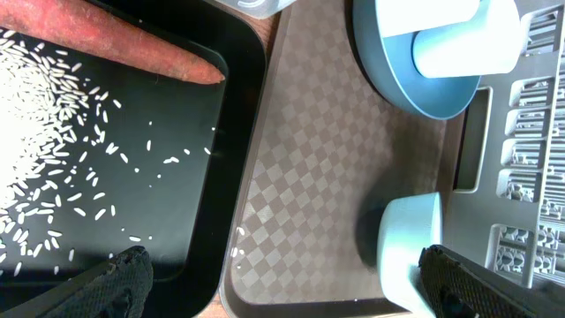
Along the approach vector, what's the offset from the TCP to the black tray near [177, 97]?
118 mm
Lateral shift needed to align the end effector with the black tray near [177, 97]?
left: 71 mm
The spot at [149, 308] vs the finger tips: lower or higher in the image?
lower
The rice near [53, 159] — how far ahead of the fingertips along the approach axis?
69 mm
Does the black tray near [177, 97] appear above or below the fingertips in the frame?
above
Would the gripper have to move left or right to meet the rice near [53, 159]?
left
